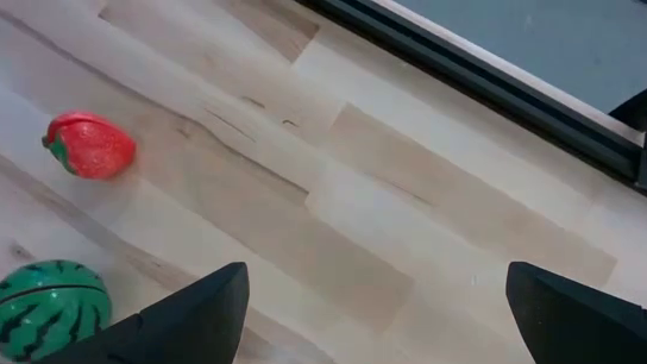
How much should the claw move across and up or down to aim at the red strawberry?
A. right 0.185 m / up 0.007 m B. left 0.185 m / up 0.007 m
B. left 0.185 m / up 0.007 m
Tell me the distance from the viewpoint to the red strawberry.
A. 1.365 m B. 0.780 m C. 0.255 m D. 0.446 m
C. 0.255 m
